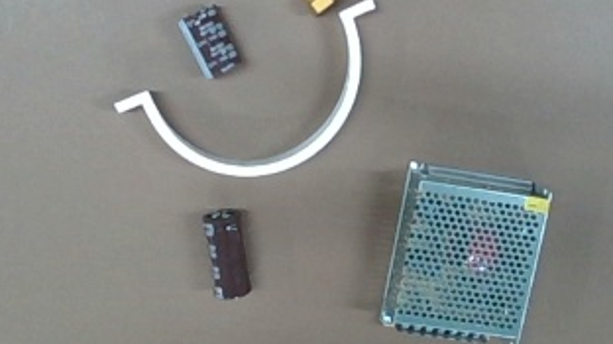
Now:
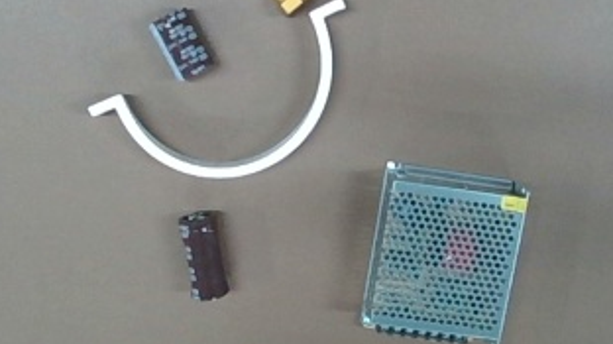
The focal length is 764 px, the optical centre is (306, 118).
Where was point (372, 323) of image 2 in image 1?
[392, 321]
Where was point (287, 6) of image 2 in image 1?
[317, 6]
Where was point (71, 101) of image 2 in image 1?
[96, 97]
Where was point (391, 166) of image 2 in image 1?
[414, 166]
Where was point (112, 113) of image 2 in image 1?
[139, 109]
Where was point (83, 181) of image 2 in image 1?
[105, 178]
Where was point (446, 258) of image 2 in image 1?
[470, 258]
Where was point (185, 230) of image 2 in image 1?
[210, 229]
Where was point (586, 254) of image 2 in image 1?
[602, 255]
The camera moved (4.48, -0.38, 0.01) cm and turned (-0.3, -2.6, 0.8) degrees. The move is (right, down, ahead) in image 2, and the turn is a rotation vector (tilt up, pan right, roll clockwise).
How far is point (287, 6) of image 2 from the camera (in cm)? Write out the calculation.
In image 1: (317, 6)
Lens distortion: small
With the camera's turn undone = (317, 6) rotated by (0.3, 2.6, -0.8) degrees = (350, 1)
Parallax in x = 350 - 287 = 63 px
Pixels from centre = 350 - 306 = 44 px
Depth = (focal length · move right - pixels from centre · move ahead) / parallax = (764 · 4.48 - 44 · 0.01) / 63 = (3422.72 - 0.44) / 63 = 3422.28 / 63 = 54.3 cm
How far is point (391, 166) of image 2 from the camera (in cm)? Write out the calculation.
In image 1: (414, 166)
Lens distortion: small
With the camera's turn undone = (414, 166) rotated by (0.3, 2.6, -0.8) degrees = (450, 161)
Parallax in x = 450 - 391 = 59 px
Pixels from centre = 450 - 306 = 144 px
Depth = (focal length · move right - pixels from centre · move ahead) / parallax = (764 · 4.48 - 144 · 0.01) / 59 = (3422.72 - 1.44) / 59 = 3421.28 / 59 = 58.0 cm
